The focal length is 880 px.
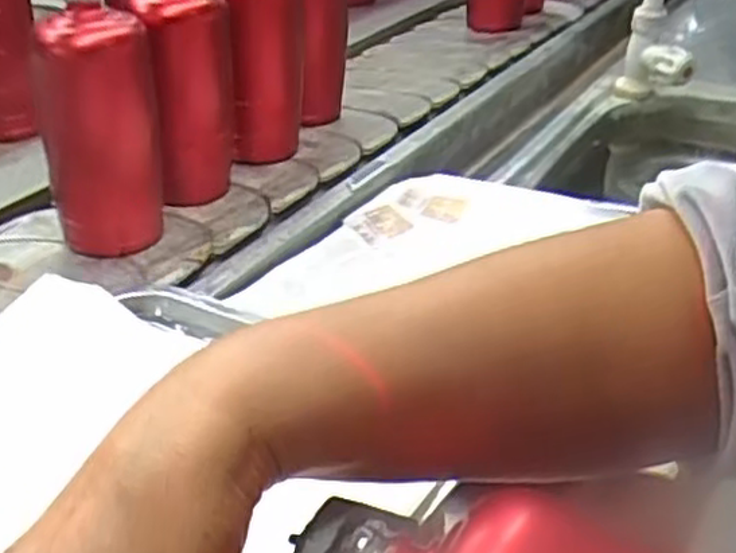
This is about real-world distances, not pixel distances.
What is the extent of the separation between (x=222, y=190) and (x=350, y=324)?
1.785 ft

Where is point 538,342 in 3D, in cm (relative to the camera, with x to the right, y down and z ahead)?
(5.2, 2.0, 27.1)

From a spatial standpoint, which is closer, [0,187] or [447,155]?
[0,187]

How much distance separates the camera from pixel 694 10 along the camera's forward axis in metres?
1.598

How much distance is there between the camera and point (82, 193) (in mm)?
649

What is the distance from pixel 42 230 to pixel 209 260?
0.498 ft

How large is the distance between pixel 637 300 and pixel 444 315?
2.64 inches

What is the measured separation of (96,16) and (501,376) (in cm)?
46.8

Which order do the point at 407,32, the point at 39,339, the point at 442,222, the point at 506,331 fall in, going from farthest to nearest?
the point at 407,32, the point at 442,222, the point at 39,339, the point at 506,331

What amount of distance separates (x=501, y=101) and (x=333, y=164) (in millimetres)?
243

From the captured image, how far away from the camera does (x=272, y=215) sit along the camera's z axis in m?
0.707

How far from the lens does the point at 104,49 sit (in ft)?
1.970

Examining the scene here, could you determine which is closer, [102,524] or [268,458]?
[102,524]

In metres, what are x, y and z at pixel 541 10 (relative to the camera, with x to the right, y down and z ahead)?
(0.259, -0.399, 1.375)

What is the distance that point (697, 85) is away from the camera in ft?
3.512

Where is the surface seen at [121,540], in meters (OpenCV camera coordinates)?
(-0.060, 0.065, 0.209)

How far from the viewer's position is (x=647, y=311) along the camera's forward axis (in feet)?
0.938

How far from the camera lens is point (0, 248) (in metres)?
0.657

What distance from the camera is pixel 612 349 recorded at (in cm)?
27.8

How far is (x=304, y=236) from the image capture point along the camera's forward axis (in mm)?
666

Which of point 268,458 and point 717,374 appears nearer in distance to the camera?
point 268,458

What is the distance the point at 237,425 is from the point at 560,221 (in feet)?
1.890

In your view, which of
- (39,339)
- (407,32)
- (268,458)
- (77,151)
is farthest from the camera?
(407,32)
